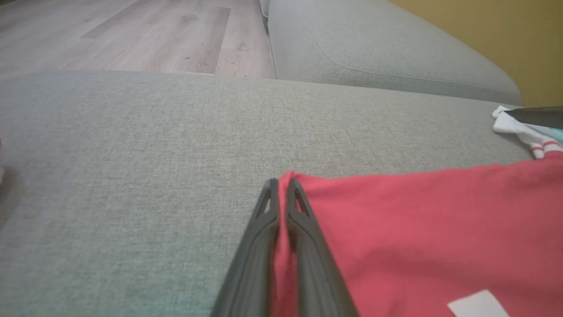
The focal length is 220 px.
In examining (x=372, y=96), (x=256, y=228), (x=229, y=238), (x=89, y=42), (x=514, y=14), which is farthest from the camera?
(x=89, y=42)

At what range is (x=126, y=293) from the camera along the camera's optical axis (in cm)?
8.6

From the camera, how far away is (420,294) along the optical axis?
0.328 feet

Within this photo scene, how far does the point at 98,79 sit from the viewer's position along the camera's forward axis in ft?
0.670

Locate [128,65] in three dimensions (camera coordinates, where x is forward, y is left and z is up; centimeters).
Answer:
(90.8, 66.2, 44.5)

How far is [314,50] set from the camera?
1.566 ft

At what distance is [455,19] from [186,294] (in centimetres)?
109.5

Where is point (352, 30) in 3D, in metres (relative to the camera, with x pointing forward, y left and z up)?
(0.496, -0.166, 0.324)

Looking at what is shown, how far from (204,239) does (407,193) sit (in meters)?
0.120

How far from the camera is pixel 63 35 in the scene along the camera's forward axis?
1045mm

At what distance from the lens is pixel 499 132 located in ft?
0.711

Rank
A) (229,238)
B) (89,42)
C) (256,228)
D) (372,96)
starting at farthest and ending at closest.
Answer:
(89,42)
(372,96)
(229,238)
(256,228)

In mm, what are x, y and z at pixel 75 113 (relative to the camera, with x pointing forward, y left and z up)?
(159, 158, 42)

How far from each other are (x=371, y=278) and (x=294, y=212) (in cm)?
5.4

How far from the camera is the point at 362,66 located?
1.351 ft

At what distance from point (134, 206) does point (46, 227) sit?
4.0cm

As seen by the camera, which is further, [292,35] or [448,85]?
[292,35]

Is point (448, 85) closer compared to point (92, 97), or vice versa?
point (92, 97)

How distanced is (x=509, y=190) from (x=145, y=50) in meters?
1.358

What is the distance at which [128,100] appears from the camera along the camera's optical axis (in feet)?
0.591

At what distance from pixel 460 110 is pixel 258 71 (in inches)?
37.78

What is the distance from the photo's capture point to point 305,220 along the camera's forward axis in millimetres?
79

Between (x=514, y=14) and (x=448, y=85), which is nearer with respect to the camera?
(x=448, y=85)
